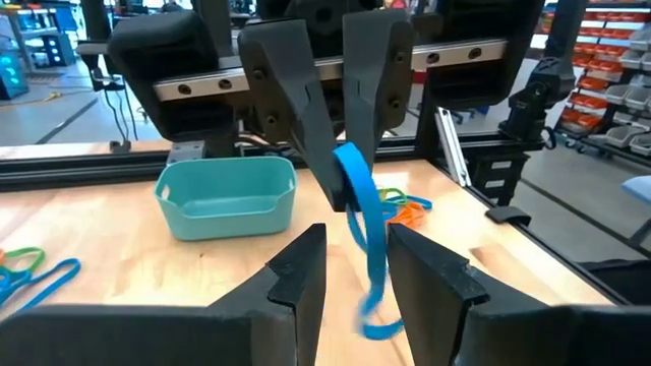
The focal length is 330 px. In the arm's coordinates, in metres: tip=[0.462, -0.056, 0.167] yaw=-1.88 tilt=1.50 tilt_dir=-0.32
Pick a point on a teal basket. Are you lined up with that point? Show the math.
Teal basket: at (225, 197)
Going straight down, the gripper lands at: (358, 243)
Gap right in the picture ≈ -0.144 m
Gap up in the picture ≈ 0.298 m
Picture right, in the arm's axes = (cos(yaw), sin(yaw)) = (cos(-1.88), sin(-1.88)) = (-0.304, -0.953)
Picture up, in the arm's axes = (-sin(yaw), cos(yaw)) = (0.953, -0.304)
Move = gap right × picture right + gap up × picture up = -0.144 × (-0.304, -0.953) + 0.298 × (0.953, -0.304) = (0.328, 0.047) m
New position = tip + move = (0.462, -0.056) + (0.328, 0.047) = (0.790, -0.009) m
Distance to move = √(0.328² + 0.047²) = 0.331 m
Lined up (within 0.02 m)? 0.331 ≥ 0.02, so no
